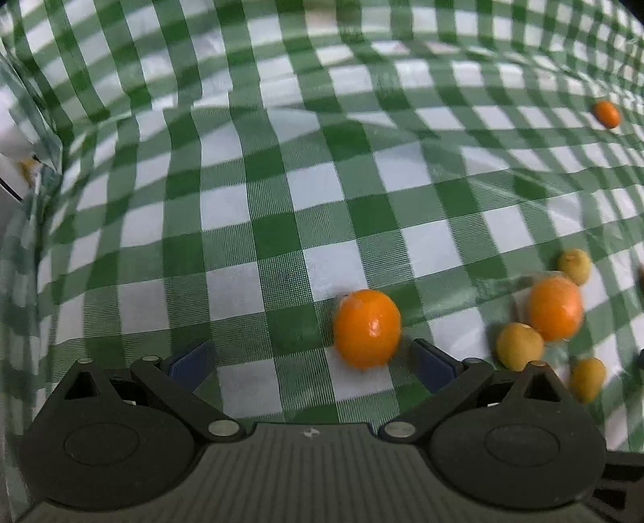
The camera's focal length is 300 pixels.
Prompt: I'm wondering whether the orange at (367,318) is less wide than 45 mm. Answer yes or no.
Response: yes

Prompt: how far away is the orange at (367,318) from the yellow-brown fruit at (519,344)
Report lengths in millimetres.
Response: 86

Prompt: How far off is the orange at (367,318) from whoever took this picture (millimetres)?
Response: 136

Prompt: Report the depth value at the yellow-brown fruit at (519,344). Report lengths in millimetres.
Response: 127

